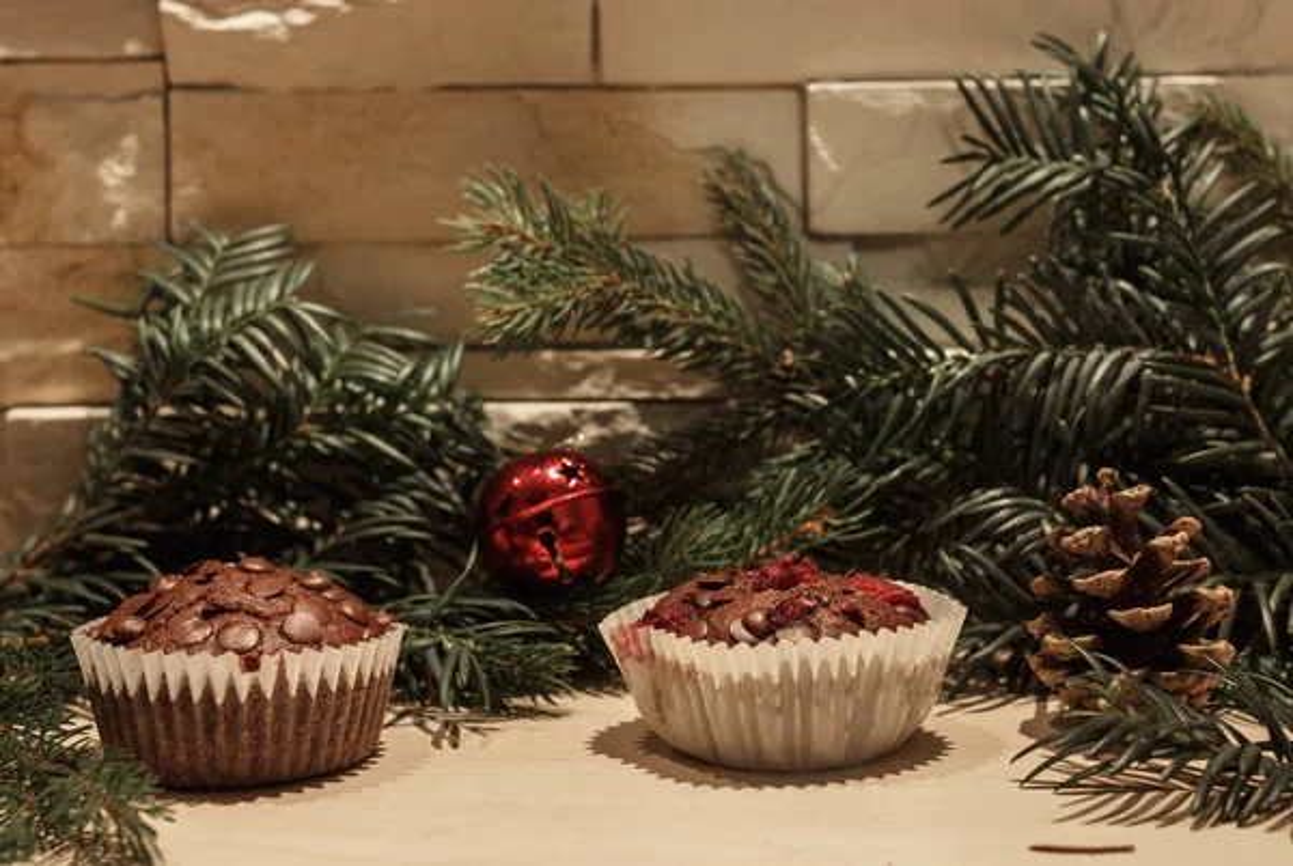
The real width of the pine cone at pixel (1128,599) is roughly 44 mm.
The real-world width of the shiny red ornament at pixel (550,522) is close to 37 mm.
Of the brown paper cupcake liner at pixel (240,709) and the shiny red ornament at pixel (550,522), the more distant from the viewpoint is the shiny red ornament.
